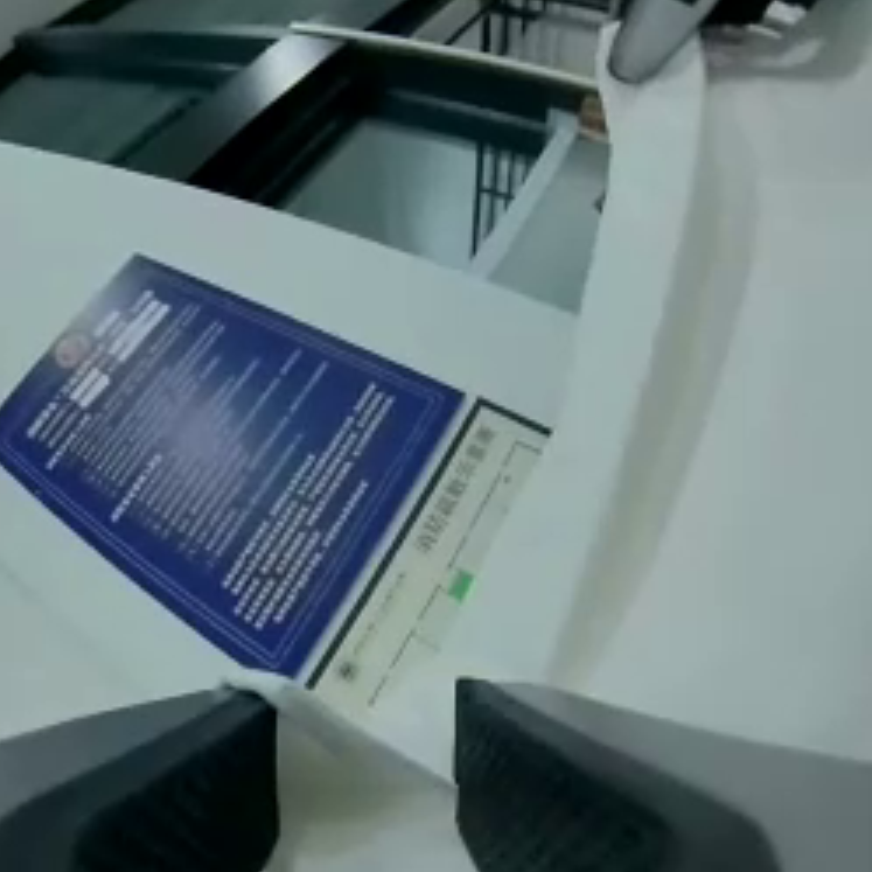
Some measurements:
Hey, how wide's the blue notice at 225,457 in cm? Digits only.
29.0
Tell me the distance between the camera and the blue notice at 225,457. Give it in cm. Digits only.
47.9
